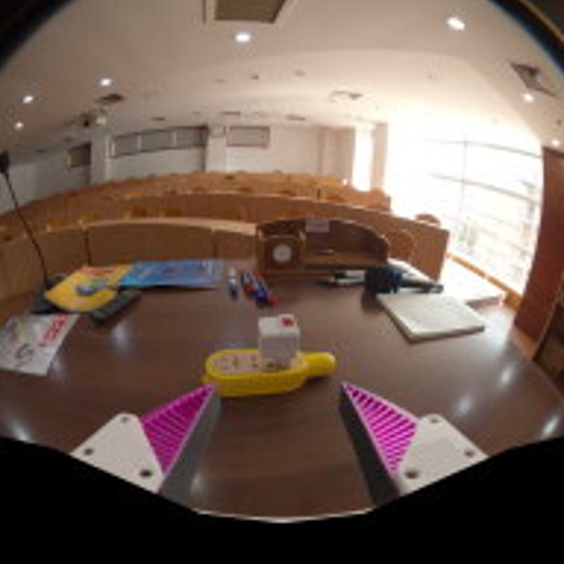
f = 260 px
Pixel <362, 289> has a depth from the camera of 66 centimetres.
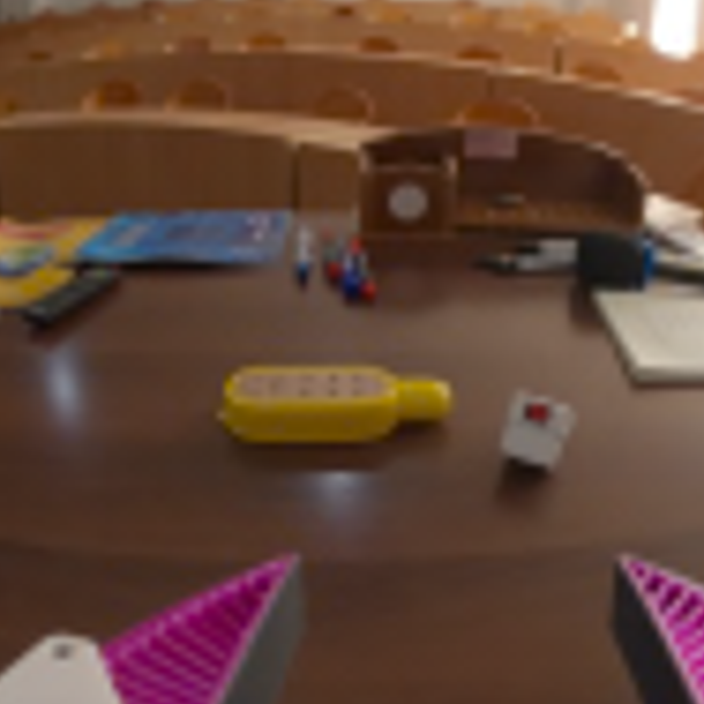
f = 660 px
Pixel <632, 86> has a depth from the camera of 355 centimetres.
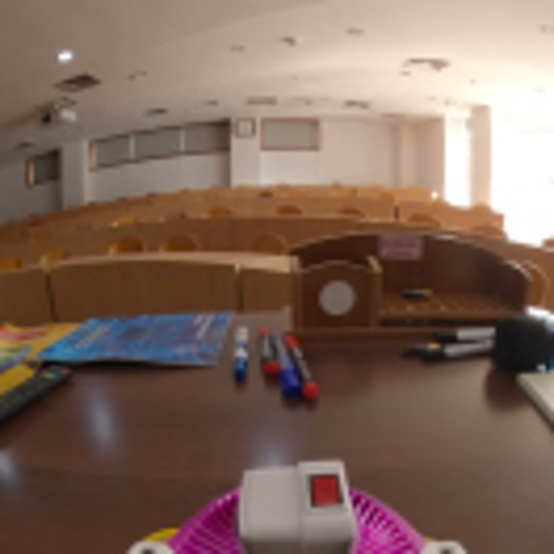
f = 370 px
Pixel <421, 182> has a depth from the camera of 655 centimetres.
